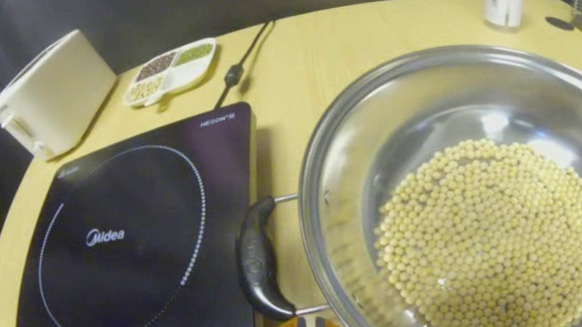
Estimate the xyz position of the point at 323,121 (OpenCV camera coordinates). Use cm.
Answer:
(2.2, -3.2, 21.2)

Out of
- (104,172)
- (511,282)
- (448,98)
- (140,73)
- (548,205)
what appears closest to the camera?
(511,282)

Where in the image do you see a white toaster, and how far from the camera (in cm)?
(50,90), 37.4 cm

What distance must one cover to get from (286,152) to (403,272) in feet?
0.56

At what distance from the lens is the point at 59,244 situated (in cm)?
23.7

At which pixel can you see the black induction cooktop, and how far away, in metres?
(119, 244), 0.222 metres

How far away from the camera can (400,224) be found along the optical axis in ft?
0.74

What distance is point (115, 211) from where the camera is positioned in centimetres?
24.6

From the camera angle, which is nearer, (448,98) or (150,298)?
(150,298)

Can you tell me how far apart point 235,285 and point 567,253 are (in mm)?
241

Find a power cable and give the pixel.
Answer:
(237,70)

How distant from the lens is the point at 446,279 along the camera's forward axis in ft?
0.62

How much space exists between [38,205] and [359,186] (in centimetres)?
47.9

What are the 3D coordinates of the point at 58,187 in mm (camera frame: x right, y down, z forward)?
(-265, 23, 293)

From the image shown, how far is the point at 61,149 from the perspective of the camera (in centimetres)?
42.2

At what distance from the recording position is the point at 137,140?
0.30 meters

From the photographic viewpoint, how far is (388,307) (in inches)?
6.97

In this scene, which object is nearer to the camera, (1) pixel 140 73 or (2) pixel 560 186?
(2) pixel 560 186

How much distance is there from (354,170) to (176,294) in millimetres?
156

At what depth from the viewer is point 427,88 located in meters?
0.24
